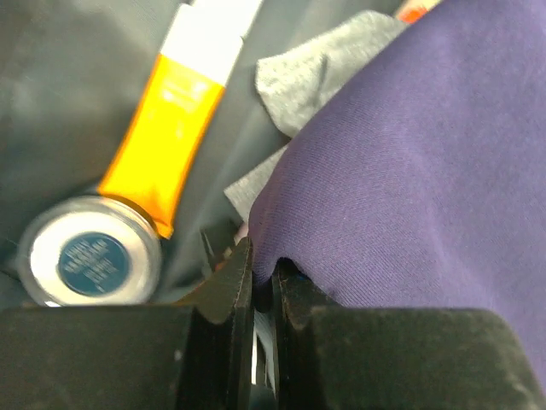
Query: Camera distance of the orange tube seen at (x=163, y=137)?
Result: 174 millimetres, roughly.
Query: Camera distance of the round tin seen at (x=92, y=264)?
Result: 165 millimetres, roughly.
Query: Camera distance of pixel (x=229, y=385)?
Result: 68 millimetres, roughly.
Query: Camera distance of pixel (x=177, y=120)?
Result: 173 millimetres, roughly.
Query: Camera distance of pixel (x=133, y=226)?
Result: 166 millimetres, roughly.
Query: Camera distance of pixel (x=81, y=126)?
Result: 179 millimetres, roughly.
